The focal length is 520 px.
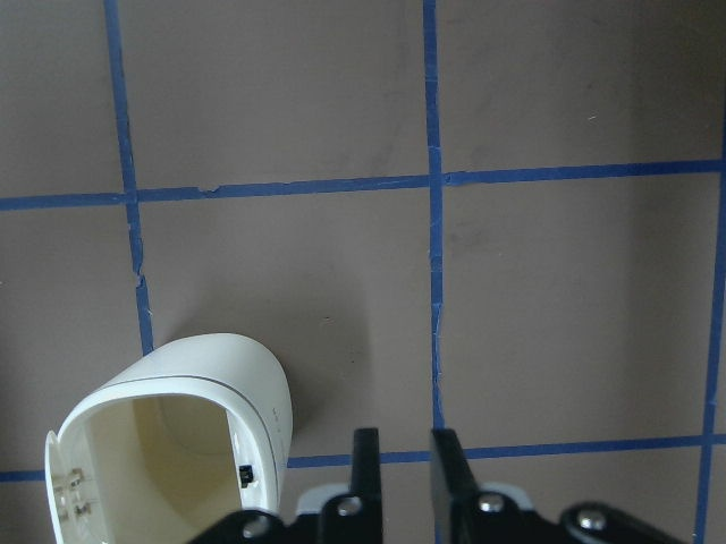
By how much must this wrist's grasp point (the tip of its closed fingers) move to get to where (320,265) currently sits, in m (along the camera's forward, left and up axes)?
(0.269, 0.051, 0.062)

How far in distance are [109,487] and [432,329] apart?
0.855ft

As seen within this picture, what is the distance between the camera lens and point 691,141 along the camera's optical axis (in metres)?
0.416

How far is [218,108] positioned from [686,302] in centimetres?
41.4

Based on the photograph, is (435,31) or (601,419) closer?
(435,31)

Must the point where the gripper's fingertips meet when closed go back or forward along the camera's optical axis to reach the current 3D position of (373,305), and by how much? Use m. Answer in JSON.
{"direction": "forward", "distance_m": 0.275}

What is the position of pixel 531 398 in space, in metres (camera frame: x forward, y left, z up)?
(0.452, -0.139, -0.112)

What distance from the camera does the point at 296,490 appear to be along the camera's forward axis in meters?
0.462

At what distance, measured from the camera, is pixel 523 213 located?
424mm

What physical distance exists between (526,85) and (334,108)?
151mm

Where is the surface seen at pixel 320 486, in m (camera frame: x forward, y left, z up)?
(0.462, 0.044, -0.193)

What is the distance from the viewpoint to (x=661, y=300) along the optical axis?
0.438 metres

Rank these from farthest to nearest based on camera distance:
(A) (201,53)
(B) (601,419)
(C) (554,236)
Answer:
(B) (601,419) → (C) (554,236) → (A) (201,53)

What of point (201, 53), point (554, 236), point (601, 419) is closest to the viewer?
point (201, 53)

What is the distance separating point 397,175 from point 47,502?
0.419 meters

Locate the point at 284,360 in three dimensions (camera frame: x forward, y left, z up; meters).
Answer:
(0.442, 0.072, -0.078)

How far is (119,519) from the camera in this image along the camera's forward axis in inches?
13.43

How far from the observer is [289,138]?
1.346 ft

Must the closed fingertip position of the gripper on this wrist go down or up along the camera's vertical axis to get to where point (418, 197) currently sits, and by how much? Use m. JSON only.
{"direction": "up", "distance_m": 0.117}

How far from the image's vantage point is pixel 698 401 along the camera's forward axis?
0.455 metres

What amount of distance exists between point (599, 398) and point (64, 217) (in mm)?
469

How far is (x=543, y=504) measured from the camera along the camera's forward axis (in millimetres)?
469

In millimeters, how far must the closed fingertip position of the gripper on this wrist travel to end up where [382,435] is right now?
307

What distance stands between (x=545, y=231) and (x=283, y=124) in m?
0.227

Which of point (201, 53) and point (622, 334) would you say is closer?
point (201, 53)

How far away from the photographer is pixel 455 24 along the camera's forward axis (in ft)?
1.305
